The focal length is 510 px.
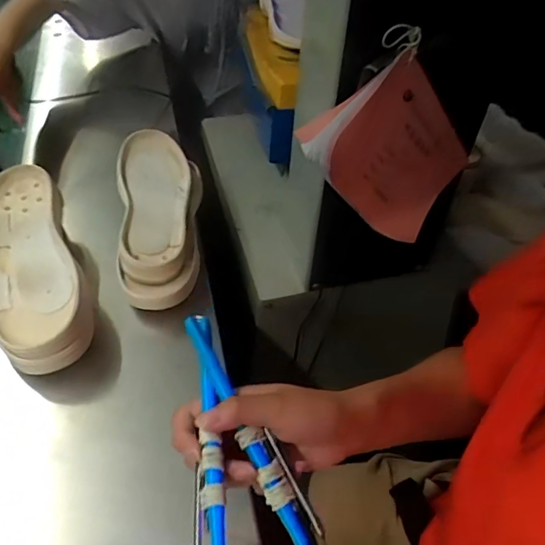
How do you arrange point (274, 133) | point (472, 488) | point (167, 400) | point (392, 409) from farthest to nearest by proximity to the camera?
point (274, 133)
point (167, 400)
point (392, 409)
point (472, 488)

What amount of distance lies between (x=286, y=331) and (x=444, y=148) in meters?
0.314

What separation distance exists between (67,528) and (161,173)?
1.357 ft

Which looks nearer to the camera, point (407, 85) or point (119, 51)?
point (407, 85)

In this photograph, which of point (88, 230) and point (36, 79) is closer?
point (88, 230)

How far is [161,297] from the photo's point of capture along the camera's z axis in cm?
54.8

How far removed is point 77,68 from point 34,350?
2.521 ft

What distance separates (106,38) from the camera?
96.9cm

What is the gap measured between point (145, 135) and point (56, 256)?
0.209 metres

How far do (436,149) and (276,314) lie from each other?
0.290m

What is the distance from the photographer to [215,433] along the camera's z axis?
1.026 feet

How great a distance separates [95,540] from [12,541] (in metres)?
0.068

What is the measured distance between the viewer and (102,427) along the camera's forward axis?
476 millimetres

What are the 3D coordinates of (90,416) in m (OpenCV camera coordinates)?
(-0.174, 0.138, 0.484)

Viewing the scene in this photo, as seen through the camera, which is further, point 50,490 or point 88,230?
point 88,230

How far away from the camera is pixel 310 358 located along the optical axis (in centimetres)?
75.7

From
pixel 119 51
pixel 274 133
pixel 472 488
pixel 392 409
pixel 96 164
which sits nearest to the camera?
pixel 472 488

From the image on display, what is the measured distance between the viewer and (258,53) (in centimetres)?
72.7

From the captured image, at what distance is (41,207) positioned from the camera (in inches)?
22.83

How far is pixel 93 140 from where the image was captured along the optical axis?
81.0 centimetres

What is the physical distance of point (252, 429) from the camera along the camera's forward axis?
324mm

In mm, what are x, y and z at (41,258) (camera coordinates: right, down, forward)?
(-250, -15, 547)

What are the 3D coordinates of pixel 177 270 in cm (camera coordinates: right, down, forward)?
(-10.6, -0.3, 56.6)
